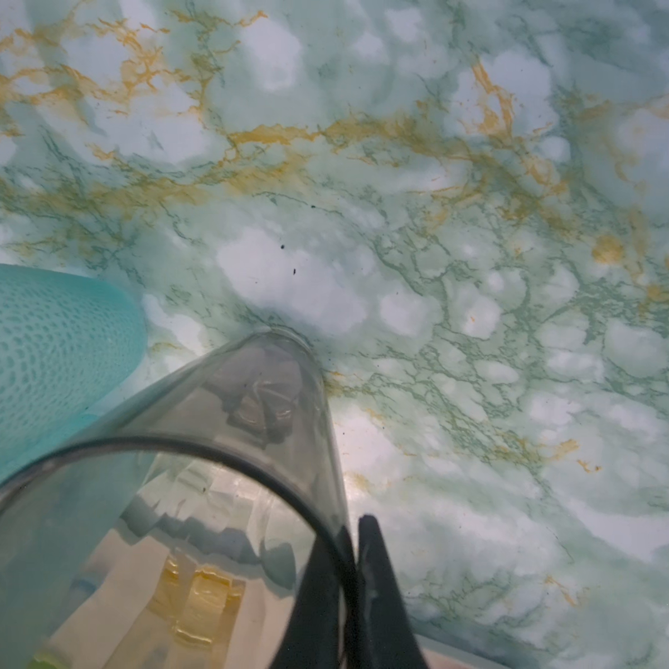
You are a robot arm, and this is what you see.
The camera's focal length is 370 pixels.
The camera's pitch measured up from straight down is 13°.
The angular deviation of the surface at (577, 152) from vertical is 90°.
